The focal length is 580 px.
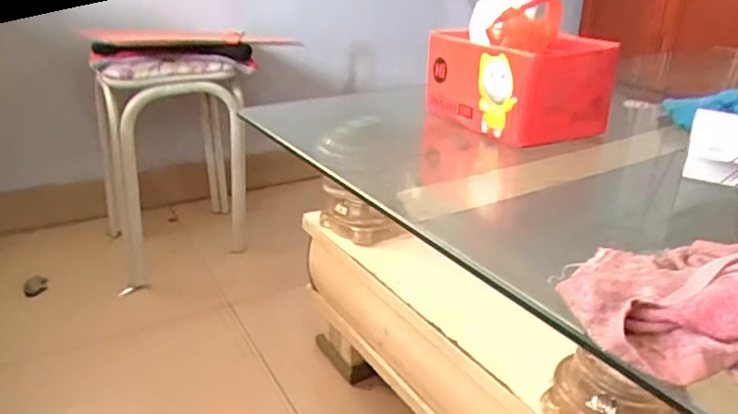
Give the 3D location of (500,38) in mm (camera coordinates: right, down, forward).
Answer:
(169, -216, 743)

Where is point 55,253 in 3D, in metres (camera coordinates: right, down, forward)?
(-0.673, 0.100, 1.248)

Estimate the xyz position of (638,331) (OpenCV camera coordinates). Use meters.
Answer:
(0.188, 0.087, 0.404)

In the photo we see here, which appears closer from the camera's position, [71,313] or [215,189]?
[71,313]

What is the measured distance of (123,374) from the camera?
1035 mm

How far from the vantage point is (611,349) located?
0.385 meters

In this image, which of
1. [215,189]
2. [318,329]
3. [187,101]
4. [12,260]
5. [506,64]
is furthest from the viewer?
[215,189]

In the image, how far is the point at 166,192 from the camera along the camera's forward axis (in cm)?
150.6

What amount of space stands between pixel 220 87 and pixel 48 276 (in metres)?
0.539

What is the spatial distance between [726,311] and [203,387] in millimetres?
832

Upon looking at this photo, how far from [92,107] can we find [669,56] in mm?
1580

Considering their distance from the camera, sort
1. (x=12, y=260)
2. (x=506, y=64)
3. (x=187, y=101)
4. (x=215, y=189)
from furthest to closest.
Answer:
(x=215, y=189)
(x=187, y=101)
(x=12, y=260)
(x=506, y=64)

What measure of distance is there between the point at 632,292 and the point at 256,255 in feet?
3.240

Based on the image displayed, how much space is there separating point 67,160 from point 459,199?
91.2 centimetres

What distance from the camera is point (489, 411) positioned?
0.649m

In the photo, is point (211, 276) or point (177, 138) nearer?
point (211, 276)

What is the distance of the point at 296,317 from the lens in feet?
3.667

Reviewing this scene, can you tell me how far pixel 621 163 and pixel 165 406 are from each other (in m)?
1.060

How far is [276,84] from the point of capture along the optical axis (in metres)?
1.447

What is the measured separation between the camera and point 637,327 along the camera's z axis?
404 mm

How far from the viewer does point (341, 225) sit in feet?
2.903

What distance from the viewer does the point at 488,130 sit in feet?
2.583

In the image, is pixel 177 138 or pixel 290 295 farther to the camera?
pixel 177 138
